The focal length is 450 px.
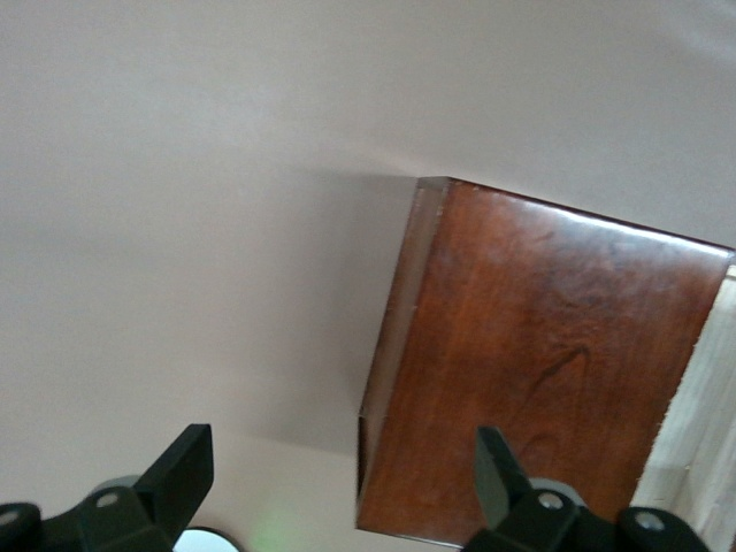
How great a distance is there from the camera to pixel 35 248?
0.587m

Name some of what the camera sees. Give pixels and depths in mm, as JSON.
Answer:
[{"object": "box", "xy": [541, 368], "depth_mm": 400}]

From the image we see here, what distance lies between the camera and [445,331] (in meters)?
0.391

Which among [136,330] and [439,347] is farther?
[136,330]

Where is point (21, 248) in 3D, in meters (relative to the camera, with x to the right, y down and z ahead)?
(-0.465, -0.042, 0.586)

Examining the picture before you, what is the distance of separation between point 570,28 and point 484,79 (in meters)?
0.119

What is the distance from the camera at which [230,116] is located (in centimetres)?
55.5

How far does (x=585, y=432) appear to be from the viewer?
41.5cm

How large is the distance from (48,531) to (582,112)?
630 millimetres

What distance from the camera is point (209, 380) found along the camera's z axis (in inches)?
24.80

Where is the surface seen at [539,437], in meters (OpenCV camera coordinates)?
(0.158, 0.147, 0.415)

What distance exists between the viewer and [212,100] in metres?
0.551

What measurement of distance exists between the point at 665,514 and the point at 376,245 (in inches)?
19.96

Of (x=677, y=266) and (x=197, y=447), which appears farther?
(x=677, y=266)

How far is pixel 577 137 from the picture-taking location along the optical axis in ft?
1.853

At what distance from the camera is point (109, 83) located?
1.787 ft

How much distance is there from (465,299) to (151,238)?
16.90 inches

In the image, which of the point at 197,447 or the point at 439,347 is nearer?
the point at 197,447
